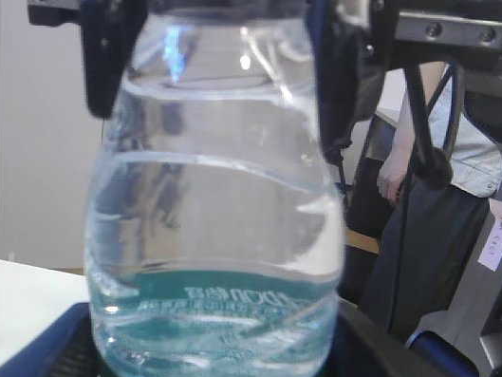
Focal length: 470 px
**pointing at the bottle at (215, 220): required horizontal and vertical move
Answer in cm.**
Right 0 centimeters, up 4 centimeters.

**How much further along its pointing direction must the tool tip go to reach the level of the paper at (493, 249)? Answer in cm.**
28 centimeters.

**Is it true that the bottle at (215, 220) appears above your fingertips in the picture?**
Yes.

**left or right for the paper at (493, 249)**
Right.

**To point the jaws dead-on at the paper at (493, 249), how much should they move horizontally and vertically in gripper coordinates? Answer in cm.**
Right 25 centimeters, down 11 centimeters.

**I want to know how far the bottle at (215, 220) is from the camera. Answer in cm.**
9 centimeters.

